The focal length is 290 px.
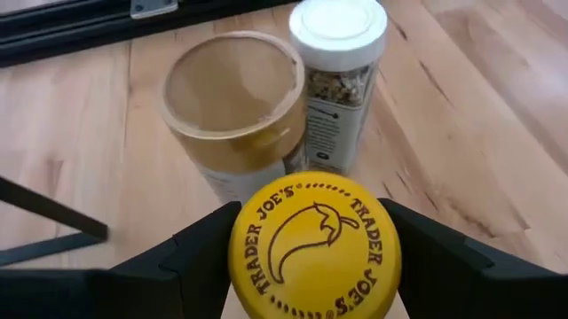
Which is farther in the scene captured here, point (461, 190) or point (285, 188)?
point (461, 190)

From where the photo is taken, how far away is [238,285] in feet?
0.245

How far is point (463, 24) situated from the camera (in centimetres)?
28.2

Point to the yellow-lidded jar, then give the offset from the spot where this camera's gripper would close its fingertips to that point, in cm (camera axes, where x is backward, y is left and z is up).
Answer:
(315, 246), offset (3.4, 0.2, -0.3)

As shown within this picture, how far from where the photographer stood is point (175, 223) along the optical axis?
202mm

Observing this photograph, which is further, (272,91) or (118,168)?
(118,168)

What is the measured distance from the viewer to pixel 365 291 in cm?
7.1

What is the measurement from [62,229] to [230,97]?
186 millimetres

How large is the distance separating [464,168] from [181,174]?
0.208m

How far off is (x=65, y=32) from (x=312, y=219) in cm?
36.5

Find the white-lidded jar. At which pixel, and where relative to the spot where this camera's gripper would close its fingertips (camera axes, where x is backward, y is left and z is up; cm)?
[337, 53], offset (-1.2, -1.2, 6.5)

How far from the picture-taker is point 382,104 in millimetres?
239

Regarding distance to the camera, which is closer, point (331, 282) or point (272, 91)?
point (331, 282)

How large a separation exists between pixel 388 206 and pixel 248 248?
50 millimetres

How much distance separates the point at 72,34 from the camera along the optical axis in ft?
0.988

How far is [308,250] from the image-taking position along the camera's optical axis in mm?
75

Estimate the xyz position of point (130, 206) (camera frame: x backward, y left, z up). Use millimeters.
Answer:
(-212, 116, -32)

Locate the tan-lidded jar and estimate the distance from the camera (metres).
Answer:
[235,106], 0.107 metres

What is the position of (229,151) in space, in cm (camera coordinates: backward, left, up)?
(-10.2, 2.0, 0.4)

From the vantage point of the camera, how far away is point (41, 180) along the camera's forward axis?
0.231 m
